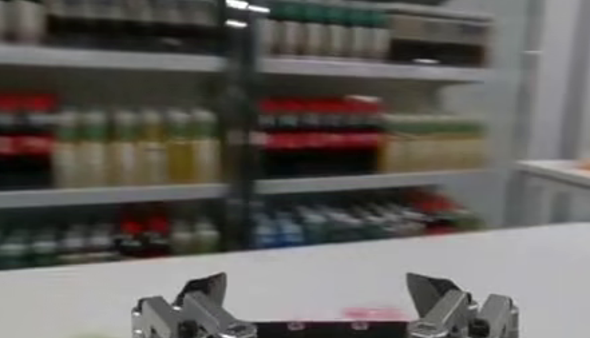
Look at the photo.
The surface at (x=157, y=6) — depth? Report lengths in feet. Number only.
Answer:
4.0
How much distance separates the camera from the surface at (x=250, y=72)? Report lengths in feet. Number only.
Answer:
3.9
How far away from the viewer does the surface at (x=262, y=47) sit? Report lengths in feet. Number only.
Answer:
4.3
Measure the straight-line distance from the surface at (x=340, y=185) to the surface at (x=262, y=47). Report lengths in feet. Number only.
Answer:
1.6
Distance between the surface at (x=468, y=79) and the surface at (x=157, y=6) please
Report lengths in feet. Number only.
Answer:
3.5
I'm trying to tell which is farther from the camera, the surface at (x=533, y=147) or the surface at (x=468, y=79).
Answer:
surface at (x=533, y=147)
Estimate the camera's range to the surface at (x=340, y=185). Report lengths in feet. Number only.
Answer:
4.6
